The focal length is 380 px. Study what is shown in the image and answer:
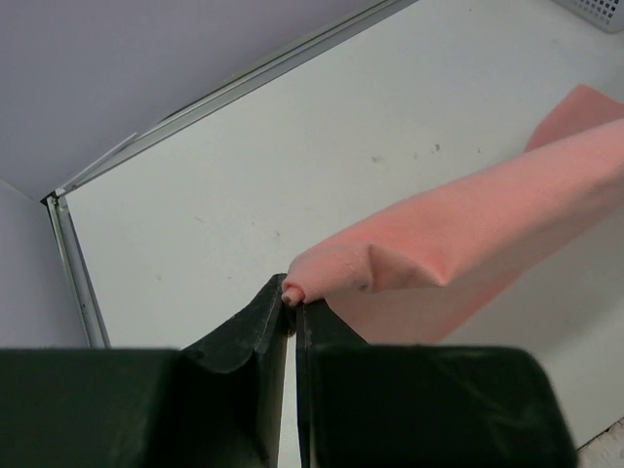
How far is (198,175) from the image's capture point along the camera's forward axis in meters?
0.627

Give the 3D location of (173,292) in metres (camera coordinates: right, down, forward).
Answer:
(-0.196, 0.076, 0.553)

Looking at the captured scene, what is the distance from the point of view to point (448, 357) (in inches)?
1.31

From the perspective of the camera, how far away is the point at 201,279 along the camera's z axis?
1.815 feet

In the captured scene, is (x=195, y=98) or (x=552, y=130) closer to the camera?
(x=552, y=130)

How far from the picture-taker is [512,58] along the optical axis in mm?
621

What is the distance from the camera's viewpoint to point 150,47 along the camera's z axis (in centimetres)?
57.8

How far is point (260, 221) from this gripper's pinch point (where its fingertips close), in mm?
432

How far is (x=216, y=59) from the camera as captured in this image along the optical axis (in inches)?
25.81

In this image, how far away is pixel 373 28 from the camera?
0.697 meters

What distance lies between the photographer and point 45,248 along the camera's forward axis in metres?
0.614

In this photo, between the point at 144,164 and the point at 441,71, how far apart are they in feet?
1.731

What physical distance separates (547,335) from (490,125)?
31.6 centimetres

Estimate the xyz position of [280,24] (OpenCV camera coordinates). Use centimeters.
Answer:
(-4.9, -37.9, 66.7)

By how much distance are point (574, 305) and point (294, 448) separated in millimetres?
381

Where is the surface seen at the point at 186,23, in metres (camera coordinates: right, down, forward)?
(-0.186, -0.332, 0.579)

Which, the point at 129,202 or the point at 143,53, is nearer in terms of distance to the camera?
the point at 143,53

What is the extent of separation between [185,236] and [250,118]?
0.768 feet

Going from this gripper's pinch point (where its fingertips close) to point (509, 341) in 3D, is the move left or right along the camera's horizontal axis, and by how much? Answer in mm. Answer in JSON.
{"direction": "right", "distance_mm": 249}

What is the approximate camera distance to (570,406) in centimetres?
42.1

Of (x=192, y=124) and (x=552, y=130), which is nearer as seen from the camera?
(x=552, y=130)

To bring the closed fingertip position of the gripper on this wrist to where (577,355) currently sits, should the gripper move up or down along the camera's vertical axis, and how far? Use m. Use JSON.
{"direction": "down", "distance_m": 0.118}

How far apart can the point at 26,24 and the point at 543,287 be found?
2.396 feet

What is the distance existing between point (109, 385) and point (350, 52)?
745 mm

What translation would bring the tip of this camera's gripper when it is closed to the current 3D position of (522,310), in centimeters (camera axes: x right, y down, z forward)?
(27.1, 7.1, 31.9)

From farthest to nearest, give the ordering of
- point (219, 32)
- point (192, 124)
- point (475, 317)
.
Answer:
point (192, 124) → point (219, 32) → point (475, 317)

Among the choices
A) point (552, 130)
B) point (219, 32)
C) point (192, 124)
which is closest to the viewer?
point (552, 130)
